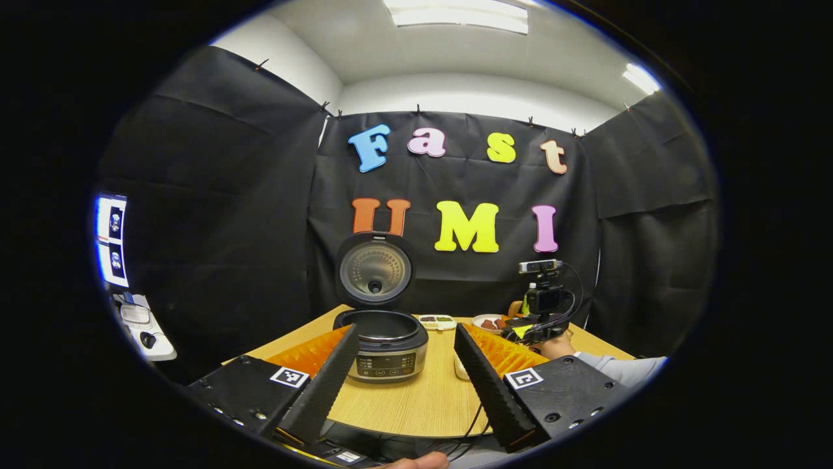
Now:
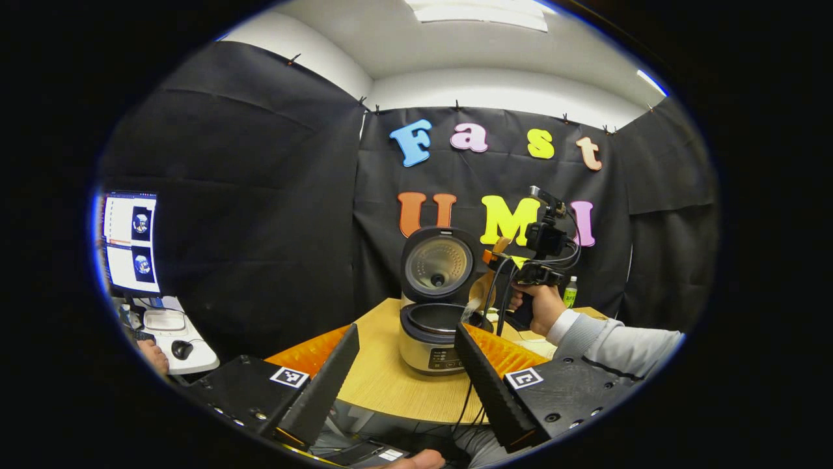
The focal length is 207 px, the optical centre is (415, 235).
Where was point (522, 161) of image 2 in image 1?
[480, 166]
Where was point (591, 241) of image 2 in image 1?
[553, 246]
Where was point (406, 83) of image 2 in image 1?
[375, 88]
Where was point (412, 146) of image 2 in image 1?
[370, 152]
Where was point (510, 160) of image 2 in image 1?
[468, 165]
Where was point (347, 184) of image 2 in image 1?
[303, 189]
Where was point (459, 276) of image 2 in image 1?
[397, 283]
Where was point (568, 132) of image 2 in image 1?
[532, 136]
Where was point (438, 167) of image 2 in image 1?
[394, 172]
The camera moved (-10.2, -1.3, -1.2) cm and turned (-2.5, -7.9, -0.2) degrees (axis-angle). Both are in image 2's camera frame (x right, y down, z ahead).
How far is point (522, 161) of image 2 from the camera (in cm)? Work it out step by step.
Same point in image 1: (480, 166)
Lens distortion: too large to triangulate
Depth by eye ≈ 106.5 cm
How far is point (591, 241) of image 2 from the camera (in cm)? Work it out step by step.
Same point in image 1: (553, 246)
Lens distortion: too large to triangulate
Depth by eye ≈ 92.9 cm
